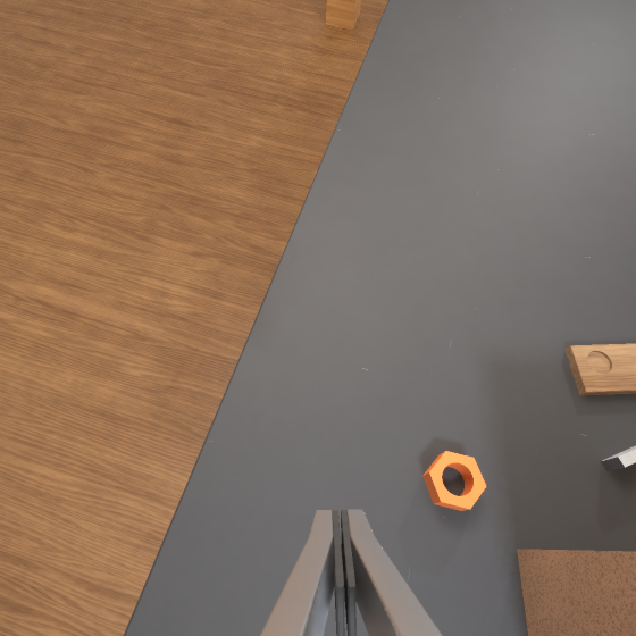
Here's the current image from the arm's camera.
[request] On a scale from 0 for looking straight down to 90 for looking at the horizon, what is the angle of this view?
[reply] 27°
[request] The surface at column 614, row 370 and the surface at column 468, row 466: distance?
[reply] 6.8 inches
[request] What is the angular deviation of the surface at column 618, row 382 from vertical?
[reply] 90°
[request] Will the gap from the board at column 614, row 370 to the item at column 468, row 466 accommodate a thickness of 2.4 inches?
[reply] yes
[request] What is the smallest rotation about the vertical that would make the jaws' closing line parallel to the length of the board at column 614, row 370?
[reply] 3°
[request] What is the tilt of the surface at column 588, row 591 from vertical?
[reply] 0°
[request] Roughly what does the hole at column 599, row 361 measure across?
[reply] 0.9 inches
